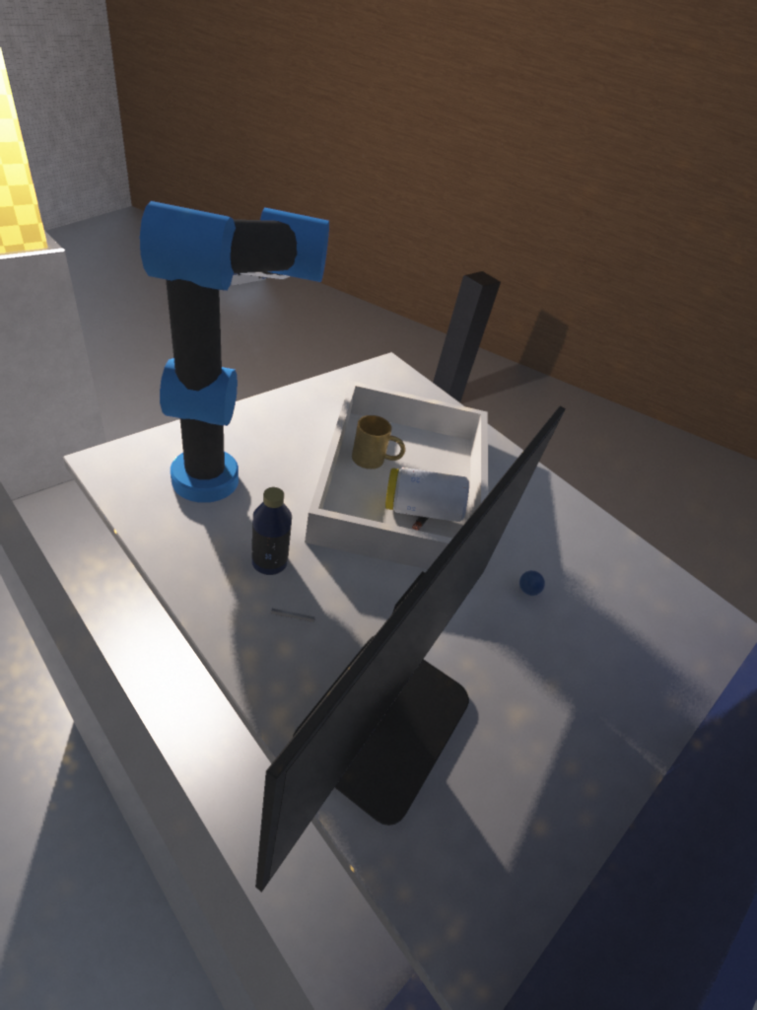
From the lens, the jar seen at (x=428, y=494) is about 968 millimeters away.
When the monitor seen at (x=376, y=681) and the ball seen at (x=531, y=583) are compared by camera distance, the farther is the ball.
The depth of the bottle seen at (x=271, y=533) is 822 millimeters.
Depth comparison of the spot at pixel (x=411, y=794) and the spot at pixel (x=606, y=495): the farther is the spot at pixel (x=606, y=495).
